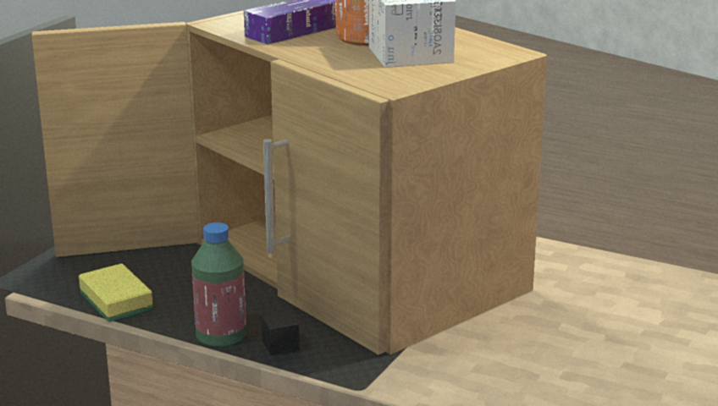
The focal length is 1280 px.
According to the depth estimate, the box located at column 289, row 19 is 1.6 m from the camera.
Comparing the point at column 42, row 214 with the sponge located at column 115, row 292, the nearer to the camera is the sponge located at column 115, row 292.
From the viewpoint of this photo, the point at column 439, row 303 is 1.6 m away.
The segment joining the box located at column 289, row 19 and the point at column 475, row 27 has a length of 3.9 m.
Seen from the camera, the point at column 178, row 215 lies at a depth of 1.8 m.
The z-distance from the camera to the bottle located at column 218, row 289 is 1.6 m.
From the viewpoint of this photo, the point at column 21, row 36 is 2.0 m away.
